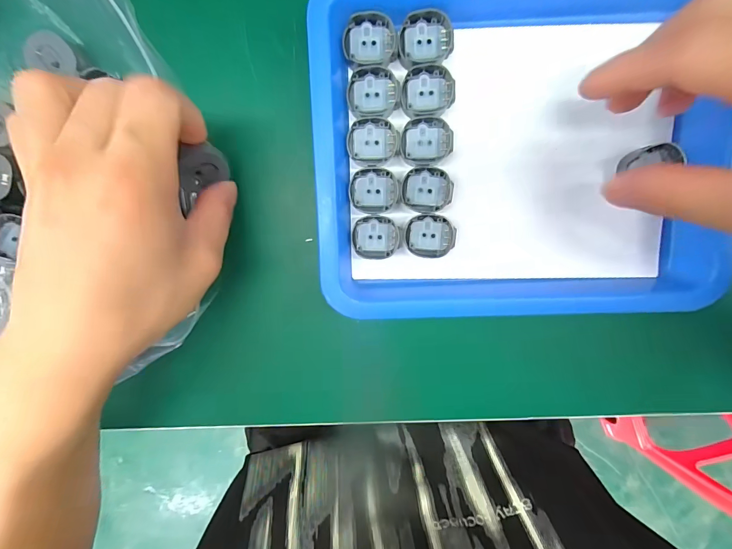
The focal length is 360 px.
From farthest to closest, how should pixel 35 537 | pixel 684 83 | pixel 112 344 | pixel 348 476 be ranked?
pixel 348 476, pixel 35 537, pixel 112 344, pixel 684 83

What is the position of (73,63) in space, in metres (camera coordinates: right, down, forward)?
(-0.159, -0.115, 0.196)

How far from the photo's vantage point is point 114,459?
103.0cm

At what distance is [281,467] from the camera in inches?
9.69

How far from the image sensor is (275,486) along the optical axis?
0.770ft

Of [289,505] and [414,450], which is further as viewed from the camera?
[414,450]

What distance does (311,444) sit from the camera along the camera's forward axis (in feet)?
0.872

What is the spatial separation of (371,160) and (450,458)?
212mm

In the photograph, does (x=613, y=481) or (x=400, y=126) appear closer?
(x=400, y=126)

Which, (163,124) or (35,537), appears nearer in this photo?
(163,124)

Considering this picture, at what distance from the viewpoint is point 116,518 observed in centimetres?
107.7

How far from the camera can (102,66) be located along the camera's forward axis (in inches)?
8.10

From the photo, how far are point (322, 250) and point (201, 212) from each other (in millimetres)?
62

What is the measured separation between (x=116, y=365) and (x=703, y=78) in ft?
0.788

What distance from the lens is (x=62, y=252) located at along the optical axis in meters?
0.134

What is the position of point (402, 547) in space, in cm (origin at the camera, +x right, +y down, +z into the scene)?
(2.1, 15.7, 20.7)

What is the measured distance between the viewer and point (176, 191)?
0.493 ft

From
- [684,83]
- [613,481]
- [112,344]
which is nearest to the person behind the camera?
[684,83]

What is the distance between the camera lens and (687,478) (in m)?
0.748

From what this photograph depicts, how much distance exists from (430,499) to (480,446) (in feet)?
0.163

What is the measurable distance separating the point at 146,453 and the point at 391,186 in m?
1.224

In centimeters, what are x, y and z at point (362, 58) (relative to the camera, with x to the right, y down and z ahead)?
(-0.2, -11.6, 19.4)

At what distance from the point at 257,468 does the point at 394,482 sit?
94 mm
